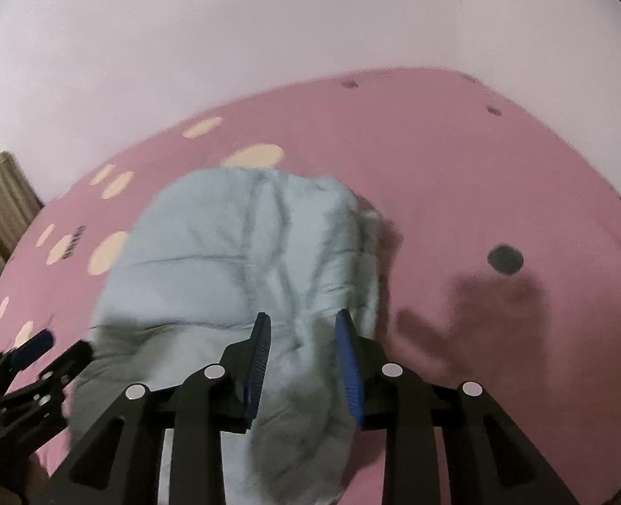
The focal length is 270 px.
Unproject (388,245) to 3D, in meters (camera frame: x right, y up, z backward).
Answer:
(0.067, 0.006, -0.228)

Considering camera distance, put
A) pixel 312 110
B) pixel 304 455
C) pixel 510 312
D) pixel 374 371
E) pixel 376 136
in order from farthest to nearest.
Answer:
pixel 312 110, pixel 376 136, pixel 510 312, pixel 304 455, pixel 374 371

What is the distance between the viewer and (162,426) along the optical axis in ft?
0.204

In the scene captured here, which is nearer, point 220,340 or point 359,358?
point 359,358

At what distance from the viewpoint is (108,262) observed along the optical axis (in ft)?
1.025

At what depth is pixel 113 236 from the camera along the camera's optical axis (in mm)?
355

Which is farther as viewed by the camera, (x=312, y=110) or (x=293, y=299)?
(x=312, y=110)

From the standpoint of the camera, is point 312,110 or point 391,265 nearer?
point 391,265

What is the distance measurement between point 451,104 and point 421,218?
0.336 m

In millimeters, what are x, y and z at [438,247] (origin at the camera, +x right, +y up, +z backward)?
(111, 4, -215)

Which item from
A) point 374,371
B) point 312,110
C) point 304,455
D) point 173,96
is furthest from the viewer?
point 173,96

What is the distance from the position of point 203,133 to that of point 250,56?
0.278 m

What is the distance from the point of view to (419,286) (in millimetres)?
196

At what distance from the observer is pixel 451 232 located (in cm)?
22.2

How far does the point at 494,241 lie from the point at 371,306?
136mm

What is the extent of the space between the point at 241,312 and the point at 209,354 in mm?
40

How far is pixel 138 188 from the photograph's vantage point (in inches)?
17.44

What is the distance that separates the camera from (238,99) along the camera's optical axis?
0.654m

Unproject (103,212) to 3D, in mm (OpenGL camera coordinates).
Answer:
(-429, 83, -432)

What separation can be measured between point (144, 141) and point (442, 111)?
815 millimetres

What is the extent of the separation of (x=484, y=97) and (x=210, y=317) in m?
0.637

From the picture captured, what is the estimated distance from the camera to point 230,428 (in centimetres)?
6.5

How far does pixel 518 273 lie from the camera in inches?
7.00
